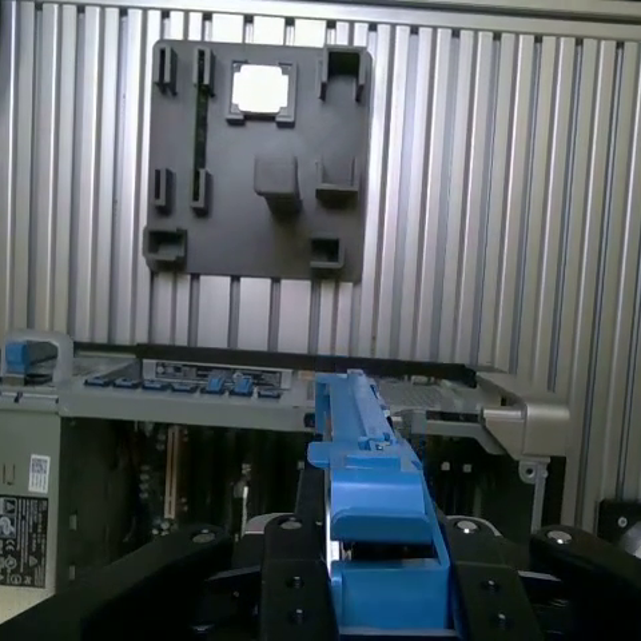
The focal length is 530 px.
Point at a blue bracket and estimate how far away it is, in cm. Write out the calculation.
Pixel: (382, 506)
Edge pixels: (329, 512), (429, 494)
Size in pixels = sqrt((429 - 329)^2 + (512 - 494)^2) = 102 px
True size ≈ 2.2 cm
Distance = focal length * true size / size in pixels = 530 * 2.2 / 102 = 11.4 cm
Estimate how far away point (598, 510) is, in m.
0.538
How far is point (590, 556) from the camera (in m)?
0.104
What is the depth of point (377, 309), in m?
0.514
